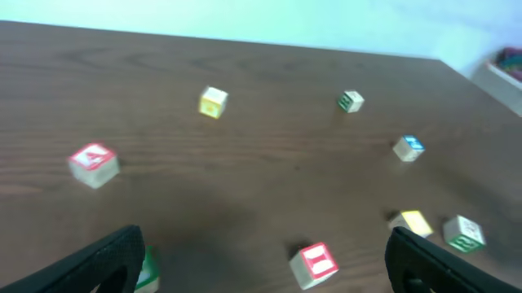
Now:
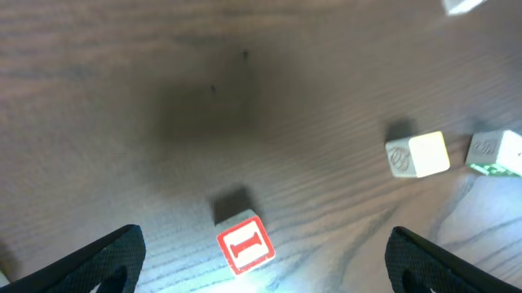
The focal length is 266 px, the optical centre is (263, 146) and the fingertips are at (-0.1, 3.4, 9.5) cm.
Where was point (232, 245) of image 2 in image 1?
[309, 258]
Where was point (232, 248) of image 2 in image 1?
[309, 260]
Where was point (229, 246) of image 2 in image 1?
[307, 258]
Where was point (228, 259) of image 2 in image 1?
[308, 268]
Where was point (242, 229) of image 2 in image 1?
[314, 249]
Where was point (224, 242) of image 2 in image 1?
[304, 255]
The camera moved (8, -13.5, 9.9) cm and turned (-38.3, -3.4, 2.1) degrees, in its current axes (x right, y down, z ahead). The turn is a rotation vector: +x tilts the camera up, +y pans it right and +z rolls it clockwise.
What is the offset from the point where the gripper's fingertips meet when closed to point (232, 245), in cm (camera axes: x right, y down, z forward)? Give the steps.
In image 1: (309, 258)
Lens distortion: small
Corrected for the turn = (309, 258) rotated by (38.3, 3.4, -2.1) degrees = (324, 71)
Shift in y = 71 − 245 = -174 px
Pixels from centre = 71 − 146 = -75 px
Depth = (focal length × move down − pixels from centre × move ahead) ÷ shift = (266 × (-13.5) − (-75) × 9.9) ÷ (-174) = (-3591 − (-742.5)) ÷ (-174) = -2848.5 ÷ (-174) = 16.4 cm
Right of the camera = (x − centre x) × depth ÷ focal length = (232 − 263) × 16.4 ÷ 266 = -1.9 cm
Down from the camera = (y − centre y) × depth ÷ focal length = (245 − 146) × 16.4 ÷ 266 = 6.1 cm
From the fingertips = (right, down, depth) − fingertips = (-1.9, 6.1, 16.4) − (-0.1, 3.4, 9.5) = (-1.8, 2.7, 6.9) cm
Would closing now pinch that exact spot? no
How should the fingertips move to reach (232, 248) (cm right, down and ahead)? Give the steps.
In image 1: (309, 260)
Lens distortion: small
Corrected for the turn = (309, 260) rotated by (38.3, 3.4, -2.1) degrees = (324, 72)
Shift in y = 72 − 248 = -176 px
Pixels from centre = 72 − 146 = -74 px
Depth = (focal length × move down − pixels from centre × move ahead) ÷ shift = (266 × (-13.5) − (-74) × 9.9) ÷ (-176) = (-3591 − (-732.6)) ÷ (-176) = -2858.4 ÷ (-176) = 16.2 cm
Right of the camera = (x − centre x) × depth ÷ focal length = (232 − 263) × 16.2 ÷ 266 = -1.9 cm
Down from the camera = (y − centre y) × depth ÷ focal length = (248 − 146) × 16.2 ÷ 266 = 6.2 cm
From the fingertips = (right, down, depth) − fingertips = (-1.9, 6.2, 16.2) − (-0.1, 3.4, 9.5) = (-1.8, 2.8, 6.7) cm
Would closing now pinch that exact spot? no
